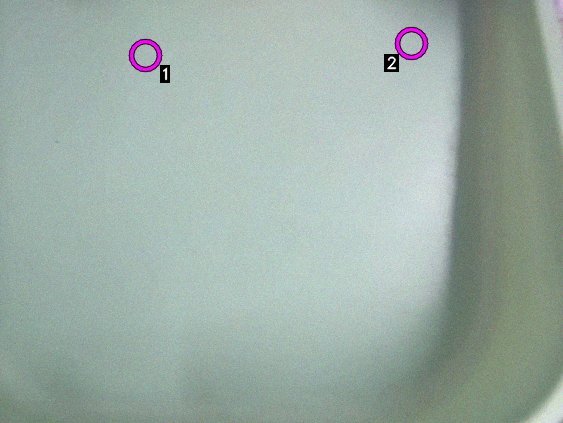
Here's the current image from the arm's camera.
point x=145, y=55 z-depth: 5.0 in
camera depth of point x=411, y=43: 5.2 in
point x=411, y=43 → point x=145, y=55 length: 2.6 in
